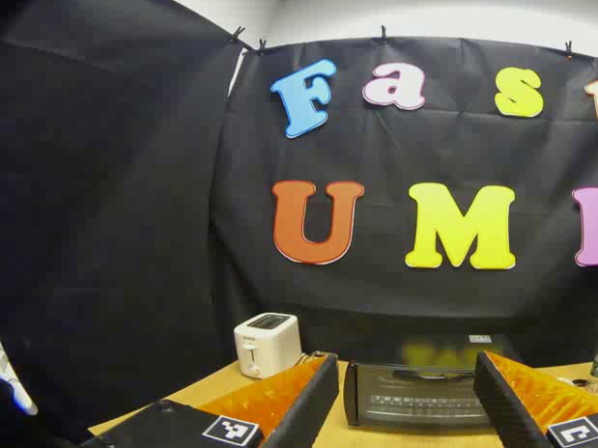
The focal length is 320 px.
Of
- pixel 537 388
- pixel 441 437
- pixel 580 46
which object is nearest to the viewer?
pixel 537 388

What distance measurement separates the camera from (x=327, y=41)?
1.059 metres

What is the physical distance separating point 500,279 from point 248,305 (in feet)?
2.679

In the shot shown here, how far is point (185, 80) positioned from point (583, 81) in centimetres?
147.0

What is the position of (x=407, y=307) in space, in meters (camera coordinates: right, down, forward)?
(0.294, 0.273, 0.805)

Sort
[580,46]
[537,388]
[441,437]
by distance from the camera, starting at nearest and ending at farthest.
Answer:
[537,388] < [441,437] < [580,46]

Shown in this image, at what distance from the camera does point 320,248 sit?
0.943 m

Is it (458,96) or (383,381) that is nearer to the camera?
(383,381)

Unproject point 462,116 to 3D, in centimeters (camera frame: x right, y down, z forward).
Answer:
(50.1, -40.9, 84.1)

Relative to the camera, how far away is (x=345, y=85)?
99.7cm

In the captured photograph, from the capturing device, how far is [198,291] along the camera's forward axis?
1.004 meters

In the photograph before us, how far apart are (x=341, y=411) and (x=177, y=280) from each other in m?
0.665

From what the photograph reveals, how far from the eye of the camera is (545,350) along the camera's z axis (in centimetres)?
62.1

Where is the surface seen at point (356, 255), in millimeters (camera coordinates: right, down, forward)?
(169, 105, 894)

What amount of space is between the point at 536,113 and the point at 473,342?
88.6 cm

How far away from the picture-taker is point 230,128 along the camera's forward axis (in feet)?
3.617

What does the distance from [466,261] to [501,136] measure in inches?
18.93

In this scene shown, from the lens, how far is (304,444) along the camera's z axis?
91mm

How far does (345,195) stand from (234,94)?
671mm

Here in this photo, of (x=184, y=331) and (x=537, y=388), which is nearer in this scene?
(x=537, y=388)

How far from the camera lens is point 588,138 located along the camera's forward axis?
2.082 feet

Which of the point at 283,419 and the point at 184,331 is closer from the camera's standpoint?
the point at 283,419

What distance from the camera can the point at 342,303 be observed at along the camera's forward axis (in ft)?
2.884
